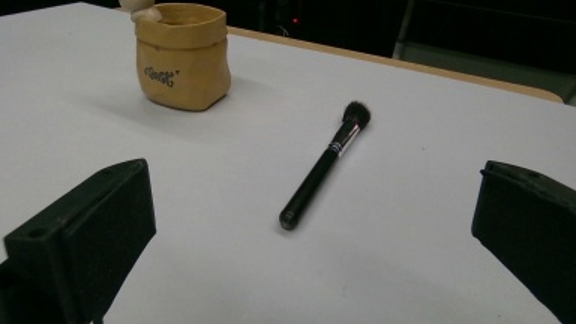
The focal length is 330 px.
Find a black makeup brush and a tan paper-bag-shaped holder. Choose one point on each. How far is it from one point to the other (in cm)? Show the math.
Black makeup brush: at (357, 116), depth ≈ 27.0 cm
Tan paper-bag-shaped holder: at (183, 42), depth ≈ 25.7 cm
Offset across the image ≈ 15.1 cm
Depth offset = 27.0 - 25.7 = 1.3 cm
Distance = √(offset across the image² + depth offset²) = √(15.1² + 1.3²) = 15.2 cm
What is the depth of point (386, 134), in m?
0.277
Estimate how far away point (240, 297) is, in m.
0.153
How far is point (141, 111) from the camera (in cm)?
29.3
